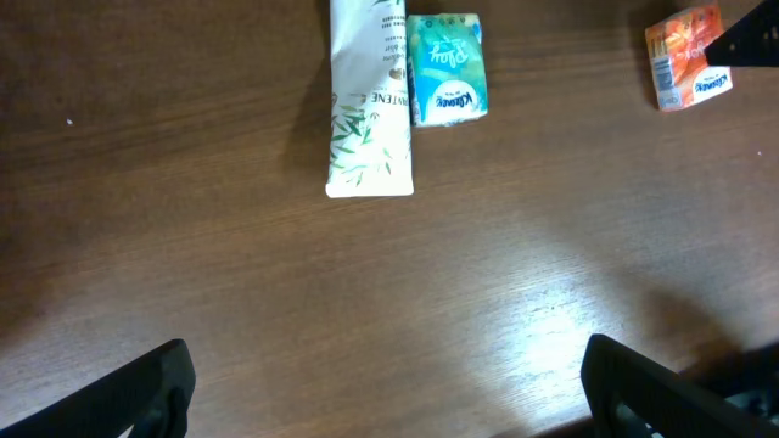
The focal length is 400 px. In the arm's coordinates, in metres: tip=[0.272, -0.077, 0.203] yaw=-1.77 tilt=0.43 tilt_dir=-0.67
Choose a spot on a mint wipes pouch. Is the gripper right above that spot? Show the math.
Mint wipes pouch: at (450, 101)
Spot straight below the gripper: (333, 242)
Offset right in the picture ≈ 0.083 m
Offset up in the picture ≈ 0.104 m
Picture right, in the arm's axes = (cos(yaw), sin(yaw)) = (cos(-1.77), sin(-1.77)) = (-0.198, -0.980)
Picture up, in the arm's axes = (-sin(yaw), cos(yaw)) = (0.980, -0.198)
Move = offset right * picture right + offset up * picture up = 0.083 * (-0.198, -0.980) + 0.104 * (0.980, -0.198) = (0.085, -0.102) m
New position = tip + move = (0.272, -0.077) + (0.085, -0.102) = (0.357, -0.179) m
Distance to move = sqrt(0.085^2 + (-0.102)^2) = 0.133 m
Lined up (within 0.02 m)? 0.133 >= 0.02, so no
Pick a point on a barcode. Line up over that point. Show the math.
Barcode: at (663, 72)
Spot straight below the gripper: (333, 242)
Offset right in the picture ≈ 0.282 m
Offset up in the picture ≈ 0.144 m
Picture right, in the arm's axes = (cos(yaw), sin(yaw)) = (cos(-1.77), sin(-1.77)) = (-0.198, -0.980)
Picture up, in the arm's axes = (-sin(yaw), cos(yaw)) = (0.980, -0.198)
Move = offset right * picture right + offset up * picture up = 0.282 * (-0.198, -0.980) + 0.144 * (0.980, -0.198) = (0.085, -0.305) m
New position = tip + move = (0.272, -0.077) + (0.085, -0.305) = (0.357, -0.382) m
Distance to move = sqrt(0.085^2 + (-0.305)^2) = 0.317 m
Lined up before the move (within 0.02 m)? 0.317 >= 0.02, so no
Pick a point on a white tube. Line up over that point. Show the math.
White tube: at (371, 122)
Spot straight below the gripper: (333, 242)
Offset right in the picture ≈ 0.023 m
Offset up in the picture ≈ 0.085 m
Picture right, in the arm's axes = (cos(yaw), sin(yaw)) = (cos(-1.77), sin(-1.77)) = (-0.198, -0.980)
Picture up, in the arm's axes = (-sin(yaw), cos(yaw)) = (0.980, -0.198)
Move = offset right * picture right + offset up * picture up = 0.023 * (-0.198, -0.980) + 0.085 * (0.980, -0.198) = (0.079, -0.039) m
New position = tip + move = (0.272, -0.077) + (0.079, -0.039) = (0.351, -0.116) m
Distance to move = sqrt(0.079^2 + (-0.039)^2) = 0.088 m
Lined up before the move (within 0.02 m)? 0.088 >= 0.02, so no
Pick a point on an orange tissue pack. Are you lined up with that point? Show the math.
Orange tissue pack: at (690, 80)
Spot straight below the gripper: (333, 242)
Offset right in the picture ≈ 0.298 m
Offset up in the picture ≈ 0.134 m
Picture right, in the arm's axes = (cos(yaw), sin(yaw)) = (cos(-1.77), sin(-1.77)) = (-0.198, -0.980)
Picture up, in the arm's axes = (-sin(yaw), cos(yaw)) = (0.980, -0.198)
Move = offset right * picture right + offset up * picture up = 0.298 * (-0.198, -0.980) + 0.134 * (0.980, -0.198) = (0.072, -0.319) m
New position = tip + move = (0.272, -0.077) + (0.072, -0.319) = (0.344, -0.396) m
Distance to move = sqrt(0.072^2 + (-0.319)^2) = 0.327 m
Lined up (within 0.02 m)? 0.327 >= 0.02, so no
